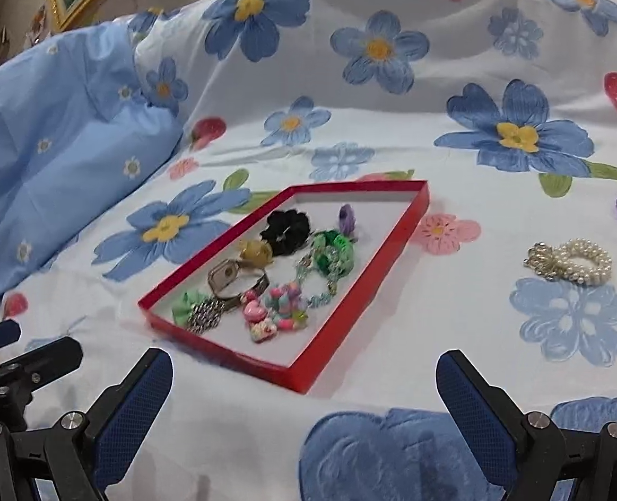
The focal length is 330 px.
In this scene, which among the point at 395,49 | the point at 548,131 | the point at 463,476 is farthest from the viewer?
the point at 395,49

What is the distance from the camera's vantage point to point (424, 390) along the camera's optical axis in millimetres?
176

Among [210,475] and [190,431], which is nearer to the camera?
[210,475]

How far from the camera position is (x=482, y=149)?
43.8 cm

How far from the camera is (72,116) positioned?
26.51 inches

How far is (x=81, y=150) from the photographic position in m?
0.62

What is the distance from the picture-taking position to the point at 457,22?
0.45m

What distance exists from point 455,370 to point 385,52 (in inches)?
23.46

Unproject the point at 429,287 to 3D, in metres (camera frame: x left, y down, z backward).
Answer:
(-0.100, 0.030, -0.256)

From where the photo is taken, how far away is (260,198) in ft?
1.66

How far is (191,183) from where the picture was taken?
62.5 centimetres

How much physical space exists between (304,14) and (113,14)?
1041 millimetres

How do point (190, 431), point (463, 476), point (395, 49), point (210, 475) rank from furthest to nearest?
1. point (395, 49)
2. point (190, 431)
3. point (210, 475)
4. point (463, 476)

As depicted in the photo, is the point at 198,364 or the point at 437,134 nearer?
the point at 198,364

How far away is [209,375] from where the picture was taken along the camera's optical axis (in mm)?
188

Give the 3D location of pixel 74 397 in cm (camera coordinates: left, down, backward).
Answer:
(17.8, 11.1, -18.3)

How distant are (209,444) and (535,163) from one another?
0.51 meters

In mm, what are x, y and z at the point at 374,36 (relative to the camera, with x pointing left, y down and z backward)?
(-126, -402, -510)

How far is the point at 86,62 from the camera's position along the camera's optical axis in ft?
2.23

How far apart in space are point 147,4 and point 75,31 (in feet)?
1.05

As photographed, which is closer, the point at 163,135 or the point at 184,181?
the point at 184,181

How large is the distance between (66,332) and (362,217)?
1.259 feet

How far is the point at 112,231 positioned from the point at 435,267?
1.807ft
